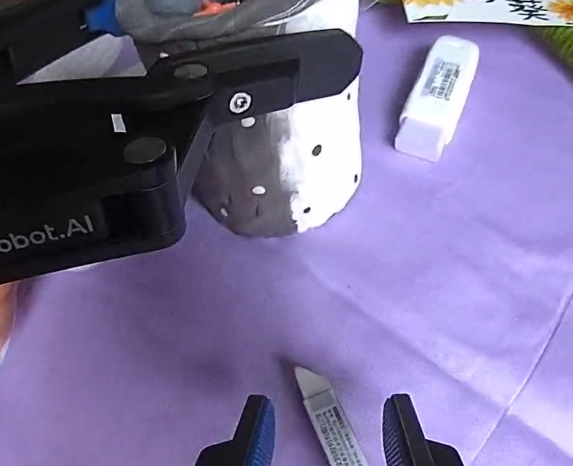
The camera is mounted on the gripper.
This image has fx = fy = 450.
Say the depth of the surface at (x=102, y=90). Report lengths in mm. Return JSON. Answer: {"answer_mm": 82}
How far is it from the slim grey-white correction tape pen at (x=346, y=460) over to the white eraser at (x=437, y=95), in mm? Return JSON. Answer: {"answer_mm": 154}
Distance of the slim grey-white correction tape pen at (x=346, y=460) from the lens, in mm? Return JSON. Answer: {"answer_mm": 116}
